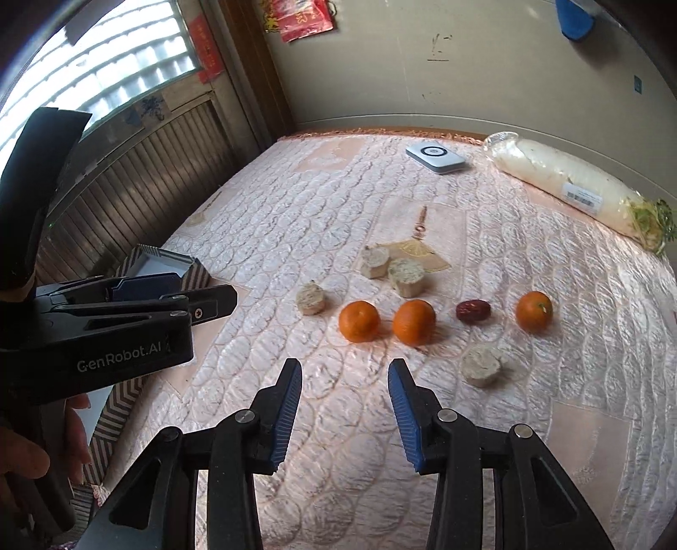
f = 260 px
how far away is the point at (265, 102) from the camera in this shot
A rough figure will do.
The camera is 582 mm from the point at (265, 102).
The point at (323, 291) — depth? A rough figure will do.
Looks like 244 mm.
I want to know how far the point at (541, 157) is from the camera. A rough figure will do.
I'd say 225 mm.
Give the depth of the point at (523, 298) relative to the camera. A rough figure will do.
About 170 mm.
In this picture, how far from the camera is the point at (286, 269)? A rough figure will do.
Approximately 271 mm.
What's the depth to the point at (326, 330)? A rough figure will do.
About 219 mm from the camera.
